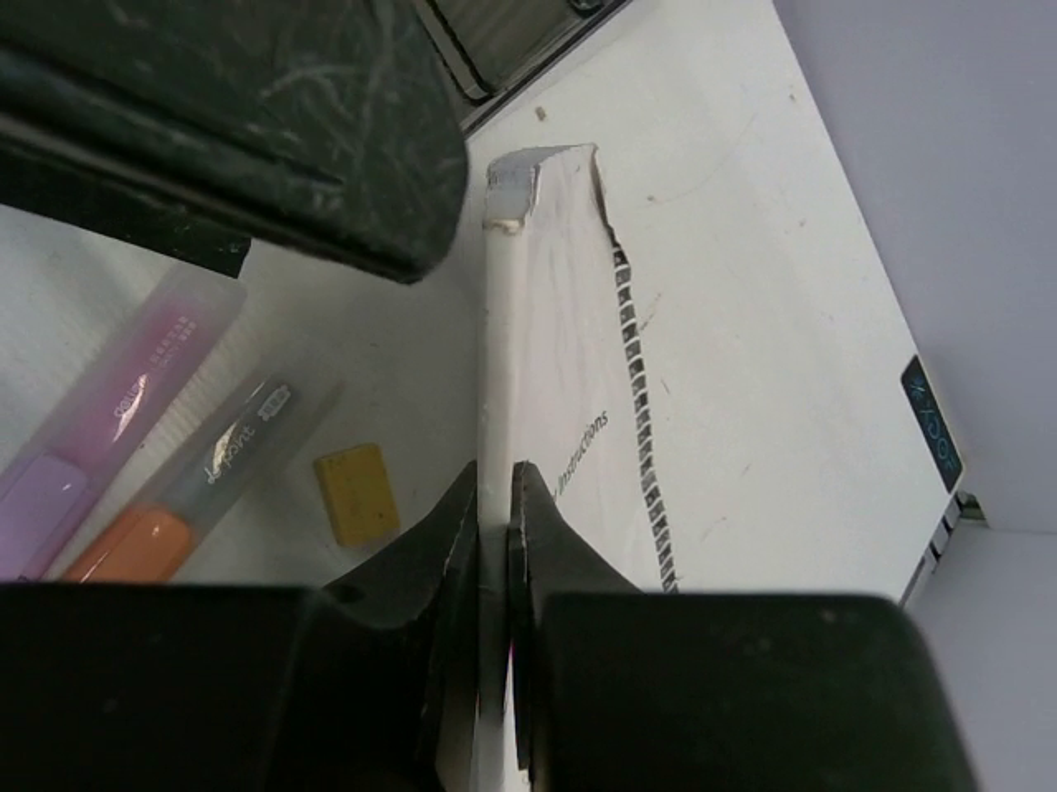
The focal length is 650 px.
> Compared with the yellow block near column 354, row 482, is the pink highlighter near column 86, row 441 further right or left in the photo?
left
> Is the yellow block near column 354, row 482 too wide to fit between gripper fingers that open to 4 cm?
No
